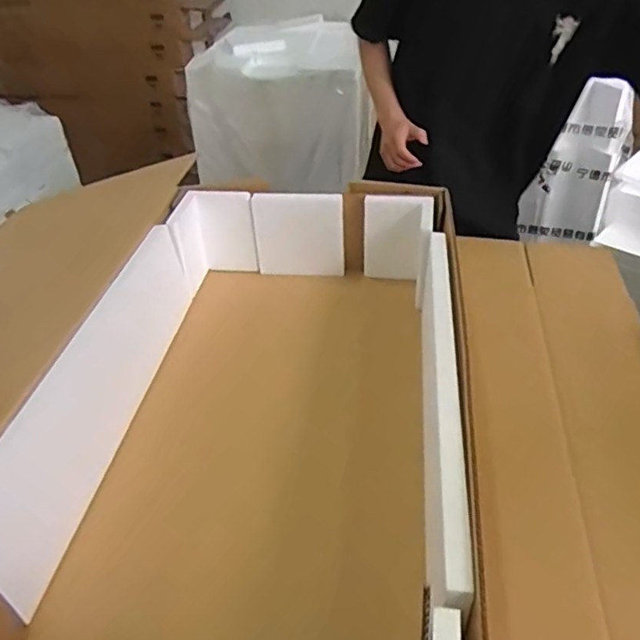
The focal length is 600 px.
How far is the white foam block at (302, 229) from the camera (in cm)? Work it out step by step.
Edge pixels: (254, 234), (342, 234)
Actual size ~ 16.5 cm
Apparent size = 342 - 254 = 88 px
Distance = focal length * actual size / apparent size = 600 * 16.5 / 88 = 112.5 cm
